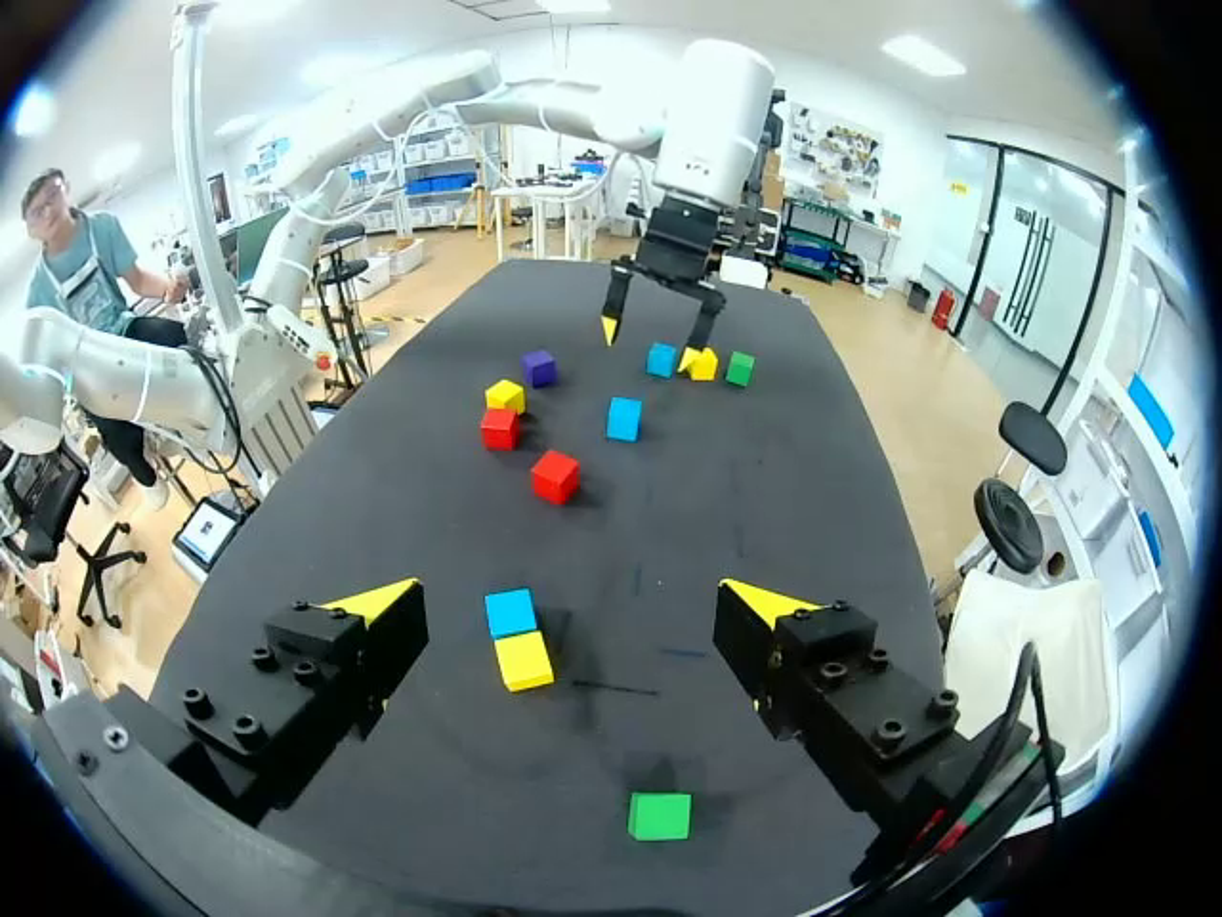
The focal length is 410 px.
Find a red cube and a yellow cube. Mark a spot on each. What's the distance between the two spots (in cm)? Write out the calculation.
Red cube: at (558, 472), depth ~ 33.6 cm
Yellow cube: at (524, 660), depth ~ 22.0 cm
Gap in the image plane ~ 10.9 cm
Depth gap = 33.6 - 22.0 = 11.6 cm
Distance = sqrt(gap in the image plane**2 + depth gap**2) = sqrt(10.9**2 + 11.6**2) = 15.9 cm
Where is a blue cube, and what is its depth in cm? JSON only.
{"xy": [510, 610], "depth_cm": 24.4}
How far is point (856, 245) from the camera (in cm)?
333.2
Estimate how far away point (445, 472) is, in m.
0.373
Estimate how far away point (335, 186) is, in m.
0.586
